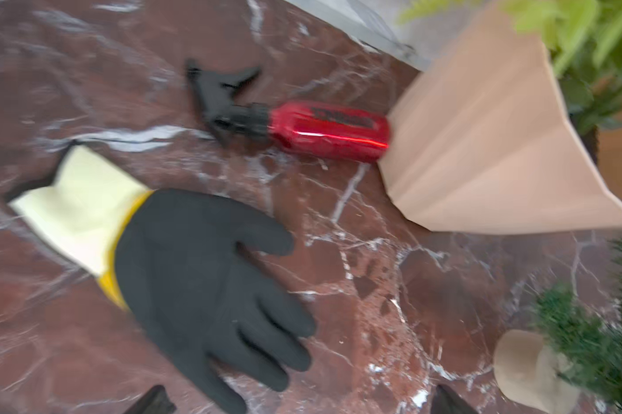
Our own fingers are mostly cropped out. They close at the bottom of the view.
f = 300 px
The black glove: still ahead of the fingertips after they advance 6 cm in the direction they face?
Yes.
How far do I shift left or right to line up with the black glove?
6.8 cm left.
